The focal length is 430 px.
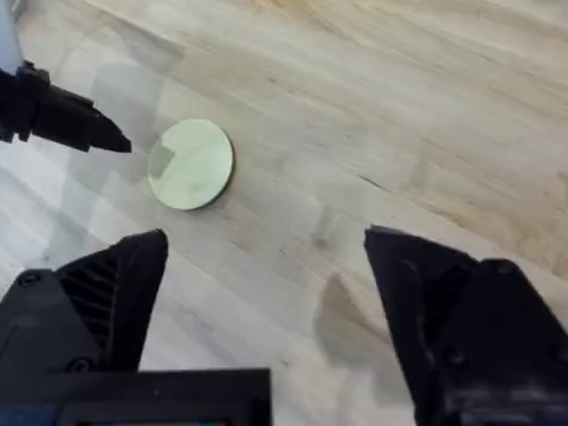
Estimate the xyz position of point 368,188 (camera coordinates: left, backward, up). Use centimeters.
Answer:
(-8.9, -46.5, 2.6)

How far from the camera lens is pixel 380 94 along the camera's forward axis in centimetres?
48.1

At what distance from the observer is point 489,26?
0.46m

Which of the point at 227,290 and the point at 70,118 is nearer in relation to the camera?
the point at 70,118

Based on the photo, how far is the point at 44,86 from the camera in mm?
383

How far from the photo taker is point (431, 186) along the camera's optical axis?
0.45m

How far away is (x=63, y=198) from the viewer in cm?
57.9

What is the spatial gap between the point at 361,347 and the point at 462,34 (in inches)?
13.58

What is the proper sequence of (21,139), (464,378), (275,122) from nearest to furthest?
1. (464,378)
2. (21,139)
3. (275,122)

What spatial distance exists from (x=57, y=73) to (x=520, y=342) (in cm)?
69.5

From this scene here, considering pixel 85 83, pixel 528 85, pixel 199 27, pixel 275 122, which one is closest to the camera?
pixel 528 85

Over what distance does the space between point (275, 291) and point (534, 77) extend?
0.34 metres

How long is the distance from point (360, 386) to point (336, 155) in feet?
0.79

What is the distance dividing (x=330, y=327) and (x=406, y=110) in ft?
0.80

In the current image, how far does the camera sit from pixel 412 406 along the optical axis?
0.41 metres

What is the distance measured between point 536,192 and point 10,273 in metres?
0.65

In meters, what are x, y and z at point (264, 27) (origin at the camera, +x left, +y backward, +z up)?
(0.025, -0.540, 0.233)

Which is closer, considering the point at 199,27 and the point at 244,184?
the point at 244,184

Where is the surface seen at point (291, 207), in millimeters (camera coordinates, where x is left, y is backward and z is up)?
(-8, -485, 6)

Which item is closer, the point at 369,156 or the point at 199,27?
the point at 369,156

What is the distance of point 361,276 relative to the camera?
450 mm

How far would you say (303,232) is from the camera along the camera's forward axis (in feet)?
1.56

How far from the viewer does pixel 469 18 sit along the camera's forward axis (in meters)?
0.47
